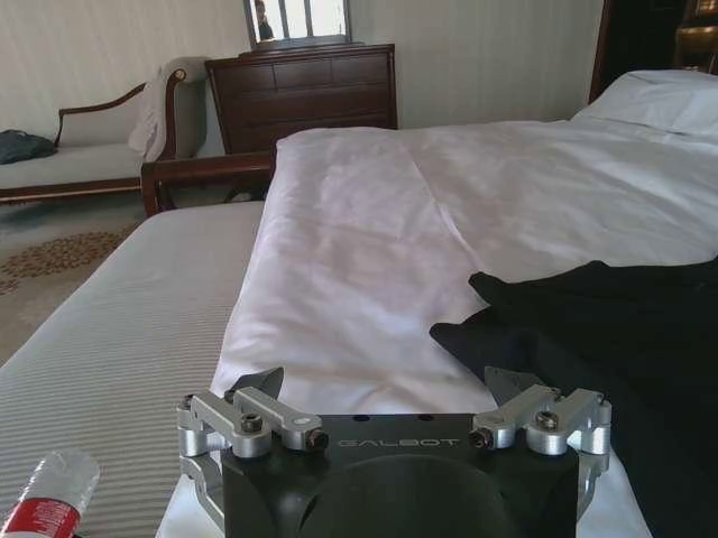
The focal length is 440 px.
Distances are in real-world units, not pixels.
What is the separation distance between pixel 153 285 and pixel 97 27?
2880 millimetres

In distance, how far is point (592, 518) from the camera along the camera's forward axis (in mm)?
271

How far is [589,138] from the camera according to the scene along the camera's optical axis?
3.934ft

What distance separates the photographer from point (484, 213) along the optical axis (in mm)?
729

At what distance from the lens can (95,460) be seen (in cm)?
55.0

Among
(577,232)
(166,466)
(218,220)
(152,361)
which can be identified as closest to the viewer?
(166,466)

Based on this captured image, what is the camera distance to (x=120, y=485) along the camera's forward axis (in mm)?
514

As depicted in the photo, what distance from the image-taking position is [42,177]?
104.63 inches

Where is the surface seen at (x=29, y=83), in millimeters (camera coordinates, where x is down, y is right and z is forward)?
(-1317, -2284, 3031)

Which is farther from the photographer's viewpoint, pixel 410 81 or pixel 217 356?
pixel 410 81

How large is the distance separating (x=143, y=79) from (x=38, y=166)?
93.0 cm

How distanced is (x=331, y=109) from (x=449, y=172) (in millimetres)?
2092

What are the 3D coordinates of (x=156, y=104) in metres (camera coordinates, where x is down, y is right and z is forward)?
(-0.981, -1.183, 2.541)

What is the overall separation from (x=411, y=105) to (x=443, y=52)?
16.75 inches

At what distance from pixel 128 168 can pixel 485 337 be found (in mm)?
2892

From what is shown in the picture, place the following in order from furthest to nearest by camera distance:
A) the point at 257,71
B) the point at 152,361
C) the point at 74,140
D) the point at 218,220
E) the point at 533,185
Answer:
the point at 74,140 > the point at 257,71 > the point at 218,220 > the point at 533,185 > the point at 152,361

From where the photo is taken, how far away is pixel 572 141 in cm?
115.3

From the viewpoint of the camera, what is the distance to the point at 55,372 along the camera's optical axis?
71.2 centimetres

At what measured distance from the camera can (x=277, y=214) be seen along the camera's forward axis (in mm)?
875

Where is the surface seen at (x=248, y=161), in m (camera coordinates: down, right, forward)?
(-0.379, -0.380, 1.489)

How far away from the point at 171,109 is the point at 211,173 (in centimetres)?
133.1

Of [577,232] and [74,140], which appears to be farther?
[74,140]

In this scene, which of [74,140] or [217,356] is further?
[74,140]
